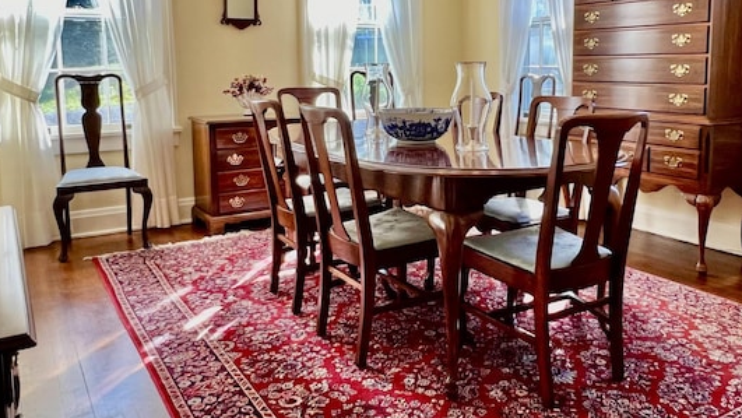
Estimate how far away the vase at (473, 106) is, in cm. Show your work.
Edges: (471, 61), (471, 152)
True size ≈ 38.3 cm
Size in pixels = 152 - 61 = 91 px
Focal length ≈ 620 px
Depth = focal length · true size / size in pixels = 620 · 38.3 / 91 = 260.9 cm
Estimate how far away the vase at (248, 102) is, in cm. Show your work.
Edges: (241, 108), (266, 95)
True size ≈ 19.5 cm
Size in pixels = √((266 - 241)² + (108 - 95)²) = 28 px
Depth = focal length · true size / size in pixels = 620 · 19.5 / 28 = 431.8 cm
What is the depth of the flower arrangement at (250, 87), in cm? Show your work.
Edges: (223, 91), (272, 88)
True size ≈ 35.2 cm
Size in pixels = √((272 - 223)² + (91 - 88)²) = 49 px
Depth = focal length · true size / size in pixels = 620 · 35.2 / 49 = 445.4 cm
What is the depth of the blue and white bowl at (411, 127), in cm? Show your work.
Edges: (379, 121), (452, 121)
True size ≈ 31.8 cm
Size in pixels = 452 - 379 = 73 px
Depth = focal length · true size / size in pixels = 620 · 31.8 / 73 = 270.1 cm
